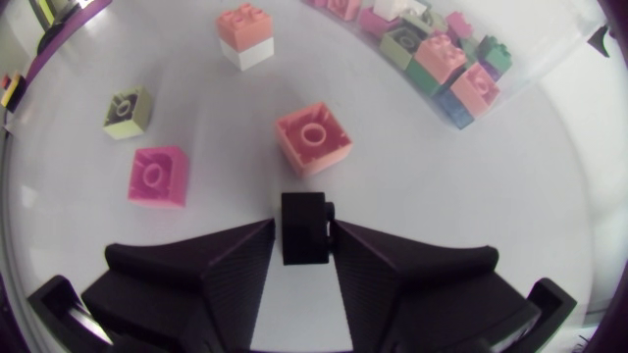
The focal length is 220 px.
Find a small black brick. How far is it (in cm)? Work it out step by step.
Position in the image: (305, 227)
Opposite edges: (307, 192), (307, 264)
Size in pixels = 264 - 192 = 72 px
Actual size ~ 3.3 cm
Distance = focal length * actual size / size in pixels = 220 * 3.3 / 72 = 10.1 cm
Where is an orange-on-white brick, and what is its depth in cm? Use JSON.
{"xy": [245, 35], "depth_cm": 13.2}
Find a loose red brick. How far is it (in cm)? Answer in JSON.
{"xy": [314, 139], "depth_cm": 12.2}
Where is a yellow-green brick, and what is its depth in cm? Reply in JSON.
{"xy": [129, 111], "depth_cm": 11.6}
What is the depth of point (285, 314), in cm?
10.1
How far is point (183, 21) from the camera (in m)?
0.187
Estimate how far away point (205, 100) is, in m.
0.146
